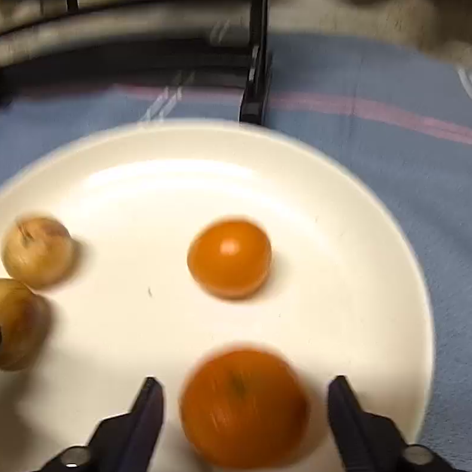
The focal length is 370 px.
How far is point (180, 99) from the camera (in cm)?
30.4
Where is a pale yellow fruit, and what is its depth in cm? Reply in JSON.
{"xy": [37, 245], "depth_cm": 16.4}
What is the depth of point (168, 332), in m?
0.17
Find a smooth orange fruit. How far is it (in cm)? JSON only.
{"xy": [243, 407], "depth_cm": 11.1}
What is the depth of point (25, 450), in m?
0.14
